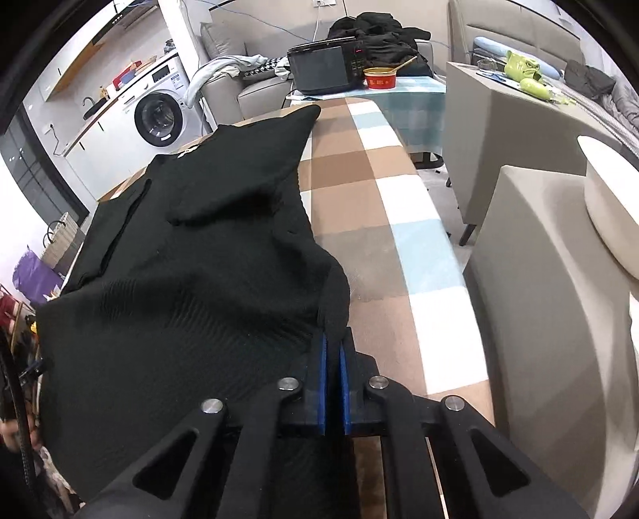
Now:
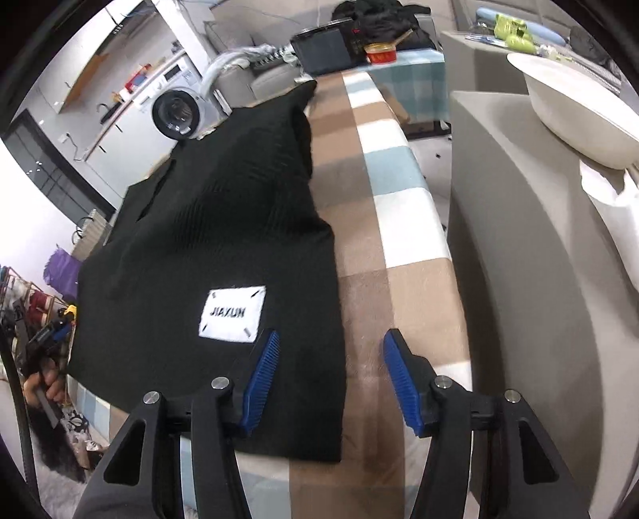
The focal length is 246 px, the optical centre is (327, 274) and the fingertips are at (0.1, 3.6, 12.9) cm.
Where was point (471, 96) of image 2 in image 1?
[526, 175]
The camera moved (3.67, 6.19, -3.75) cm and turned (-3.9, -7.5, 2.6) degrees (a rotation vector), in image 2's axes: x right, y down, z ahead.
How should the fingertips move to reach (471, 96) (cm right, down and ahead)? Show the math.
Same point in image 1: (526, 175)
Lens distortion: too large to triangulate
Estimated depth ≈ 13.6 cm
Right of the camera ≈ 12.0 cm
Down from the camera ≈ -14.8 cm
From the fingertips = (right, down, depth) − fingertips = (12.0, -14.8, 13.6) − (0.1, 3.6, 12.9) = (11.9, -18.4, 0.7) cm
If I closed now, would that point be between the fingertips? no
